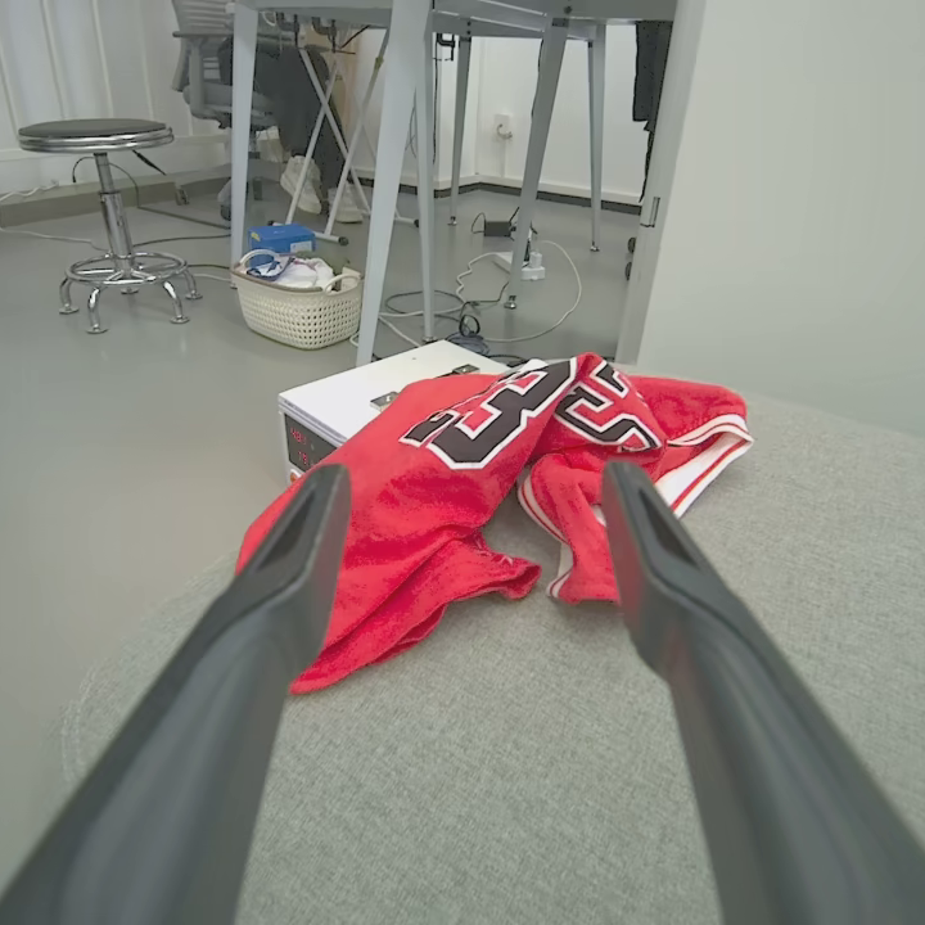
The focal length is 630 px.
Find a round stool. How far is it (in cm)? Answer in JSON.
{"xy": [126, 267], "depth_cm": 159.2}
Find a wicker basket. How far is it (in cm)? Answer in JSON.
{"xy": [298, 316], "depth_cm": 143.9}
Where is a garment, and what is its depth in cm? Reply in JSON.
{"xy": [475, 438], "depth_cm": 30.3}
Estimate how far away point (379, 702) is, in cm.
25.7
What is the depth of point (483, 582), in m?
0.28
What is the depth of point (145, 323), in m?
1.66
